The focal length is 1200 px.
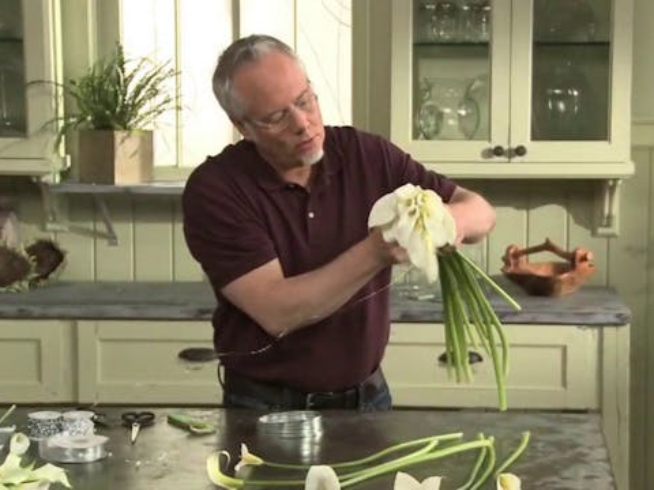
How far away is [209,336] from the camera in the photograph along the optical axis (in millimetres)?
3434

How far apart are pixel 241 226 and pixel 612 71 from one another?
64.8 inches

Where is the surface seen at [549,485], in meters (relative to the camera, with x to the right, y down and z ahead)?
(0.32, 0.35, 1.72)

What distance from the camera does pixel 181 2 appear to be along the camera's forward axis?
12.6ft

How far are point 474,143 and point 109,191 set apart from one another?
113 centimetres

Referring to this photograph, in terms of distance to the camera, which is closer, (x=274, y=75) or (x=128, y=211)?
(x=274, y=75)

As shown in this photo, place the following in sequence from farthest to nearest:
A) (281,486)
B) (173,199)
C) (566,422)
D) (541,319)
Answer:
(173,199) > (541,319) > (566,422) > (281,486)

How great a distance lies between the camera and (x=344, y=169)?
94.7 inches

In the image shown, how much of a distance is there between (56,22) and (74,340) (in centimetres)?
99

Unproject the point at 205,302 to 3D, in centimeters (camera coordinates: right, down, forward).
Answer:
(-36, 17, 351)

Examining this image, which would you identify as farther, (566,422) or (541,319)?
(541,319)

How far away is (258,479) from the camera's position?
5.75 ft

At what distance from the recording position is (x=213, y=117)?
3.91 m

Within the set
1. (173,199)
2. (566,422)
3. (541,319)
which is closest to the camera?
(566,422)

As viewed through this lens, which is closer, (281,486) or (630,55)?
(281,486)

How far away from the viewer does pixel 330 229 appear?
2341 millimetres

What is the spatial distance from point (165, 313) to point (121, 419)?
4.32 feet

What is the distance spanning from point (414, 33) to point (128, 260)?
1202 millimetres

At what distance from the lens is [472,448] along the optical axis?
6.15 feet

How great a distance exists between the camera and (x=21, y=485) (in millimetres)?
1261

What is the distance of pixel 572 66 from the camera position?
3.55 meters

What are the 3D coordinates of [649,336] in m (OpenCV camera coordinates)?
(1.03, 0.29, 3.80)

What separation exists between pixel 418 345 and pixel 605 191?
815mm
